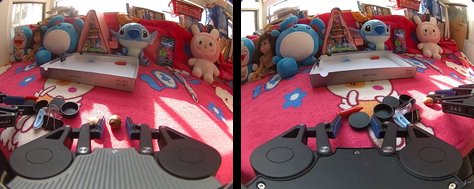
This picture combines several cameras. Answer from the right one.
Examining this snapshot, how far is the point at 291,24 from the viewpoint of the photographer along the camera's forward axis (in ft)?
1.084

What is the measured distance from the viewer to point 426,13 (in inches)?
20.39

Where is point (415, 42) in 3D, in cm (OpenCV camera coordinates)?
(37.4, -31.7, 57.3)

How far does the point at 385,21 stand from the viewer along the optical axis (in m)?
0.519

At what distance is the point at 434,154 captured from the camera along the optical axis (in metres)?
0.045

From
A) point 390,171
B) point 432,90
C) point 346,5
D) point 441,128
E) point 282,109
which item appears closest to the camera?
point 390,171

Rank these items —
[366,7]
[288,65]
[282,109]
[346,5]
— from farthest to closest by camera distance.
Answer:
[346,5] → [366,7] → [288,65] → [282,109]

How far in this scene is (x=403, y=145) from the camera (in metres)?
0.122

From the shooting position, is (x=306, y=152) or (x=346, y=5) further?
(x=346, y=5)

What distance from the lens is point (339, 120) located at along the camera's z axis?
134 millimetres

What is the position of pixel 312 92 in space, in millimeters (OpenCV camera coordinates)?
(-105, 2, 243)

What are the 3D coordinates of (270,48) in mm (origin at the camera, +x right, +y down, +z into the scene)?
(-386, -191, 343)

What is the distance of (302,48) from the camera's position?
36.7cm

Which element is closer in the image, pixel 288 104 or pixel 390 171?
pixel 390 171

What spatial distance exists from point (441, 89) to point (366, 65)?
0.268 meters

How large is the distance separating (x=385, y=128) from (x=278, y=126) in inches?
6.91

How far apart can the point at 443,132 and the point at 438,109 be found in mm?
63

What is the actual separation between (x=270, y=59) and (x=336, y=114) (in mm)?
453

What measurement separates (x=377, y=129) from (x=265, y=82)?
422 mm

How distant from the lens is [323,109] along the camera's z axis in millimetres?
192

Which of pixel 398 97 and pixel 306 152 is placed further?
pixel 398 97

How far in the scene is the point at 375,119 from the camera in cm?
12.7

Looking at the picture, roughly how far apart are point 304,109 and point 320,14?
518 mm
